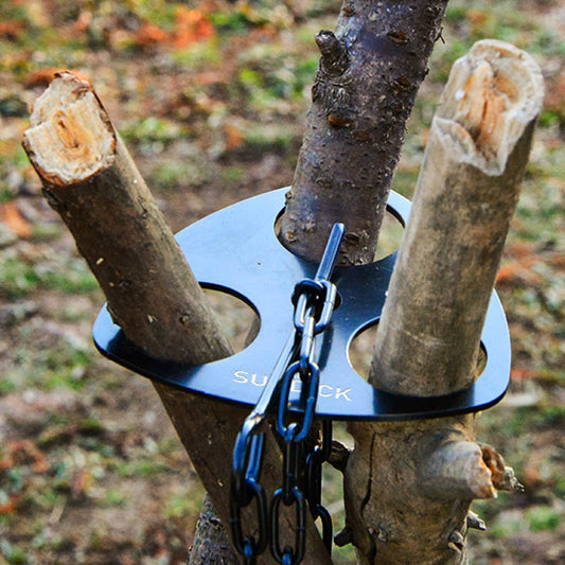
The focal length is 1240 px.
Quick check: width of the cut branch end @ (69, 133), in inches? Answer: roughly 1.4 inches
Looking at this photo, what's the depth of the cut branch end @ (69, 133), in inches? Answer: That's 15.7 inches.
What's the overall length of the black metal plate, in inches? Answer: Estimated 6.3 inches.
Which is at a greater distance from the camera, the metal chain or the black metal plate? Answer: My answer is the black metal plate.
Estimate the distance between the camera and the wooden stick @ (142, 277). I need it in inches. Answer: Around 16.5 inches.
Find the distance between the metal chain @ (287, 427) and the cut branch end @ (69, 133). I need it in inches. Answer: roughly 4.7 inches
